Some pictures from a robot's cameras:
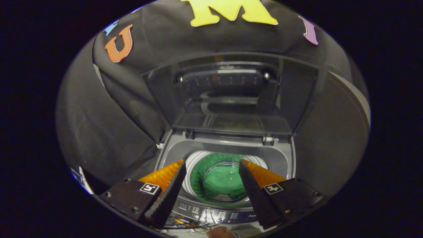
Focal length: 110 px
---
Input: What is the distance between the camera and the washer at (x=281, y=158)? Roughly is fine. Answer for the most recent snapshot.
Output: 23 cm
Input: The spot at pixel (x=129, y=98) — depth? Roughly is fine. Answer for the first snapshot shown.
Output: 47 cm
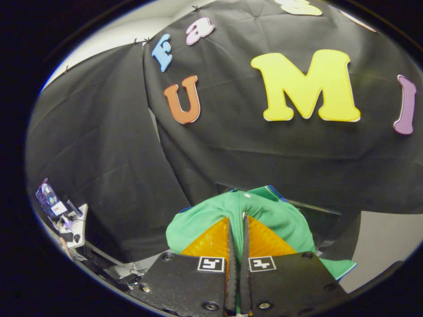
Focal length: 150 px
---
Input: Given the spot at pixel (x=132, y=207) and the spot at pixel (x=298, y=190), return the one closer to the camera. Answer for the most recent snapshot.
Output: the spot at pixel (x=298, y=190)
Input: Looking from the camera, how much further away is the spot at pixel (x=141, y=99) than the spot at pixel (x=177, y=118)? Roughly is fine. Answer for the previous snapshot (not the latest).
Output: 22 cm
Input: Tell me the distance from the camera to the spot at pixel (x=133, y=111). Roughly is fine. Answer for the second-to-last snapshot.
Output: 52 cm
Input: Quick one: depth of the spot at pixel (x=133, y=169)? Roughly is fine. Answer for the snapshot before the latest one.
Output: 48 cm
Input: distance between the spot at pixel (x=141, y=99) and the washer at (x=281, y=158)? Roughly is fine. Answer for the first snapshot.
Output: 73 cm
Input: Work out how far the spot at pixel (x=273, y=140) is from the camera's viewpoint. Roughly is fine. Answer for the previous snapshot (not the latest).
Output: 26 cm
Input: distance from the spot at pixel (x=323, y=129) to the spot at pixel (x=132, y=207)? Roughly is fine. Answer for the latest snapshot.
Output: 114 cm
